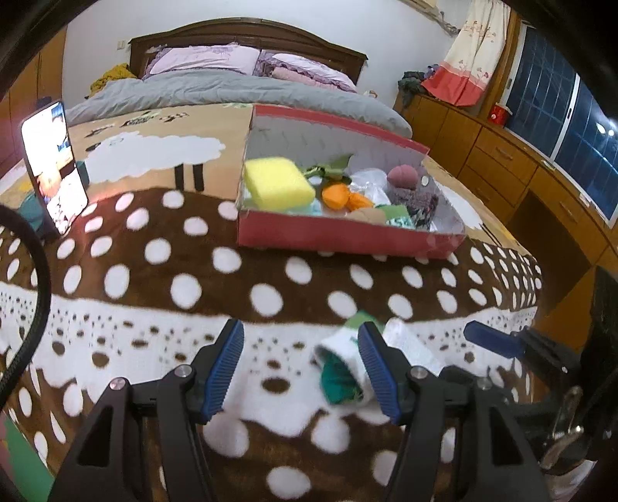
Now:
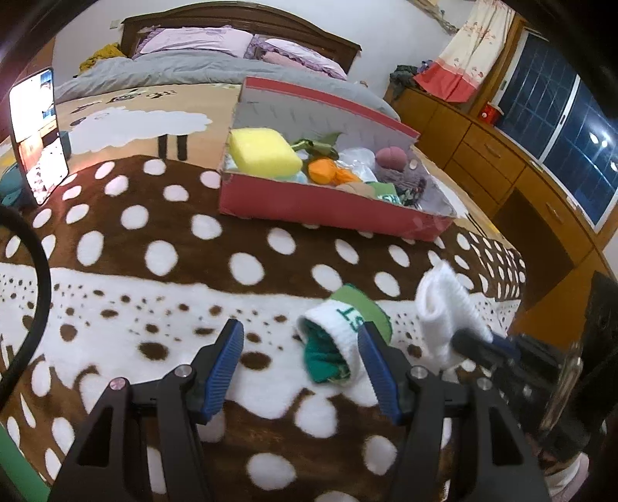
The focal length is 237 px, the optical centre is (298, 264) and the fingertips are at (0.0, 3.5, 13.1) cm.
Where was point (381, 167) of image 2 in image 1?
[393, 186]
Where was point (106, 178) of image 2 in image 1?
[126, 211]
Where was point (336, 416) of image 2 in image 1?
[348, 433]
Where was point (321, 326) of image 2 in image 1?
[336, 351]
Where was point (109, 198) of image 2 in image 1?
[131, 232]
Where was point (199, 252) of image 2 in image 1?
[221, 285]
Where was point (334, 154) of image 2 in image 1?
[346, 178]
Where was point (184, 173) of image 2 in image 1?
[202, 205]
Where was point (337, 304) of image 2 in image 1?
[352, 331]
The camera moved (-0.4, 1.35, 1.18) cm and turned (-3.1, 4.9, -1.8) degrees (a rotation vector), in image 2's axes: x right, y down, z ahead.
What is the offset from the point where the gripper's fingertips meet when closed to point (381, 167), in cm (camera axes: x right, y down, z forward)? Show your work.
Same point in image 1: (393, 186)
Lens distortion: too large to triangulate
Depth by eye ≈ 30.1 cm
Right of the camera ≈ 11.6 cm
Down from the camera ≈ -13.7 cm
Offset = (right, down, depth) - fingertips = (11.6, -13.7, 30.1) - (0.0, 3.5, 13.1) = (11.6, -17.2, 17.0) cm
Is that point where the fingertips would close? no
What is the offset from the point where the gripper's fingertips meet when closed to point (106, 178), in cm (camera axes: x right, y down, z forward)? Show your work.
Same point in image 1: (126, 211)
Lens distortion: too large to triangulate
Depth by eye ≈ 17.2 cm
Right of the camera ≈ -19.9 cm
Down from the camera ≈ -8.9 cm
Offset = (right, down, depth) - fingertips = (-19.9, -8.9, 17.2) - (0.0, 3.5, 13.1) = (-19.9, -12.4, 4.1) cm
Is that point where the fingertips would close? no
